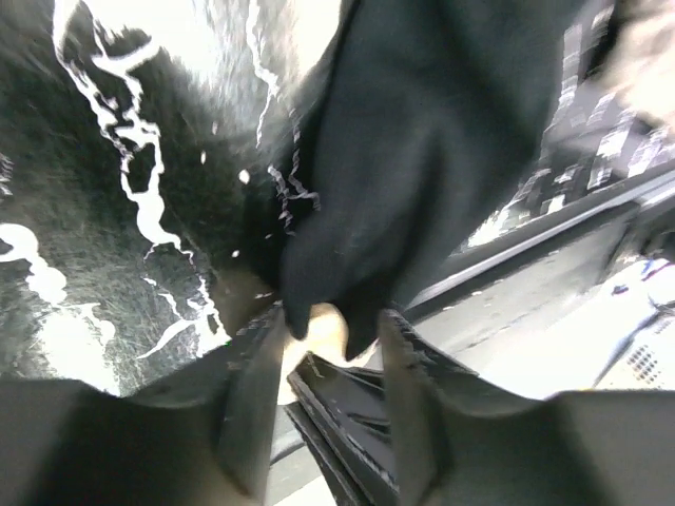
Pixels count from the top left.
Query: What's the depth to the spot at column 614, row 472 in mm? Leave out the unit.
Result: 35
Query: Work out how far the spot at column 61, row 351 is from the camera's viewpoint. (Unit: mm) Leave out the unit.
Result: 132
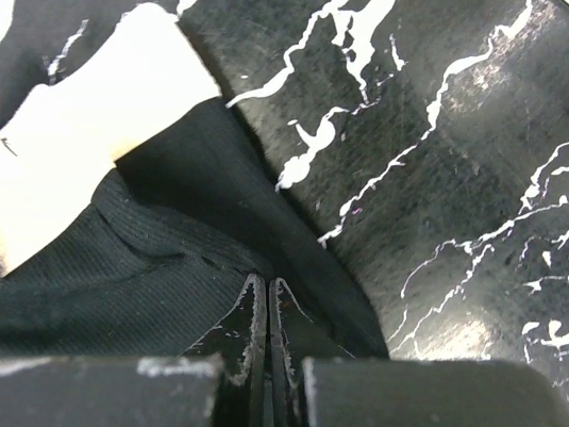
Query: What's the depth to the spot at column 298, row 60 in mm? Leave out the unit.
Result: 147
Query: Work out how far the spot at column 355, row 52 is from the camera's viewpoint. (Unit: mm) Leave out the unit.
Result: 145
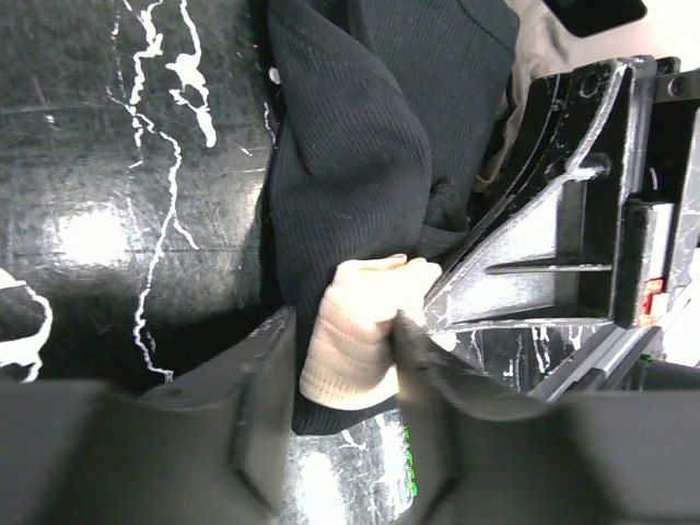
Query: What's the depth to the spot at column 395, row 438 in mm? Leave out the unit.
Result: 197
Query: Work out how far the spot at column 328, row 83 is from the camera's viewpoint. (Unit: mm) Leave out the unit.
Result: 137
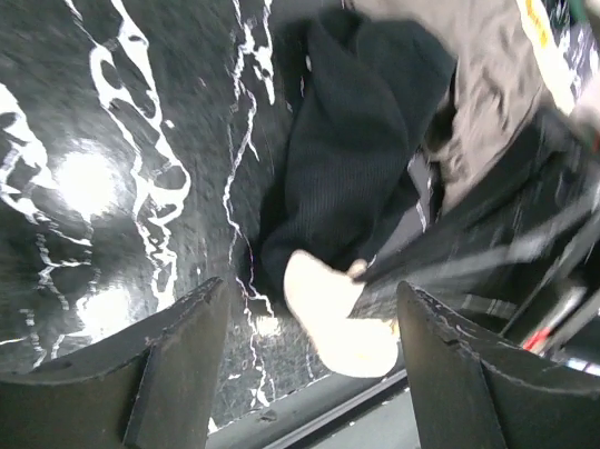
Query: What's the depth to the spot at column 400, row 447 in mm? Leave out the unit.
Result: 338
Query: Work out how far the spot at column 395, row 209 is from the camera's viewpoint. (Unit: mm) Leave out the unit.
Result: 265
